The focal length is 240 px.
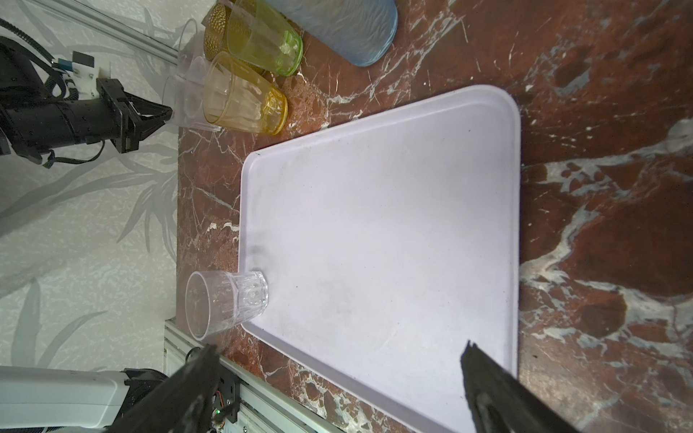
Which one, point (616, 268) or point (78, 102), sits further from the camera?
point (78, 102)

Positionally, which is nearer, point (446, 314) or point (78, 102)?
point (446, 314)

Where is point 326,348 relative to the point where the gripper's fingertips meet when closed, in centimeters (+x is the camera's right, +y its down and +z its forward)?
(-1.2, 9.6, 20.1)

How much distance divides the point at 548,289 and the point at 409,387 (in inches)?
5.55

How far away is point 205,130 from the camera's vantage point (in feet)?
1.828

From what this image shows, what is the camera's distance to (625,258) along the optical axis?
147 millimetres

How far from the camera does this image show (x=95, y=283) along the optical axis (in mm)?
596

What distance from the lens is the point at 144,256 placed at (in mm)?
671

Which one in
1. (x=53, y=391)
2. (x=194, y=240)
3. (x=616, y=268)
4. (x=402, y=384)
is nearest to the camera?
(x=616, y=268)

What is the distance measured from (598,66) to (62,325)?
94.2 cm

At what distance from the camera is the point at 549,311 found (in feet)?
0.552

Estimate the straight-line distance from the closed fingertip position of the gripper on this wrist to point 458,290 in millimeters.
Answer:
150

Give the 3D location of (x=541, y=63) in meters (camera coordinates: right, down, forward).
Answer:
(0.147, -0.104, 0.175)

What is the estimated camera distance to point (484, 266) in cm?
19.2

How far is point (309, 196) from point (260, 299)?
167 mm

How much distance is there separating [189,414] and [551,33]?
0.284 metres

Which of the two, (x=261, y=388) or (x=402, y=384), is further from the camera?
(x=261, y=388)

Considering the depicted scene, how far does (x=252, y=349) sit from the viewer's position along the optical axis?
1.329 feet

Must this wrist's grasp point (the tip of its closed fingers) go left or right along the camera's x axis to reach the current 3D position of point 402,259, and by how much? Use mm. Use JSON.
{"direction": "right", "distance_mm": 64}

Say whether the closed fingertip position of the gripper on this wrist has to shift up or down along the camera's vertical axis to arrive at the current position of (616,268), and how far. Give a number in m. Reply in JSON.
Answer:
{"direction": "up", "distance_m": 0.022}

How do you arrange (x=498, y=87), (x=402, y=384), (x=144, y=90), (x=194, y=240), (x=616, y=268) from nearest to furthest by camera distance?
1. (x=616, y=268)
2. (x=498, y=87)
3. (x=402, y=384)
4. (x=194, y=240)
5. (x=144, y=90)

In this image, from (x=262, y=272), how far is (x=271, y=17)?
0.327 metres

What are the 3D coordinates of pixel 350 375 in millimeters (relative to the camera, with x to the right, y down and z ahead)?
(15, 162, 270)

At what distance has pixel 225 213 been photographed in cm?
48.2

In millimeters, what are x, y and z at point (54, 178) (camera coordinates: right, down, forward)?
(-644, -86, 555)

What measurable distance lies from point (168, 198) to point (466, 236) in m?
0.800

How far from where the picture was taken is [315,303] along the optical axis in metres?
0.309
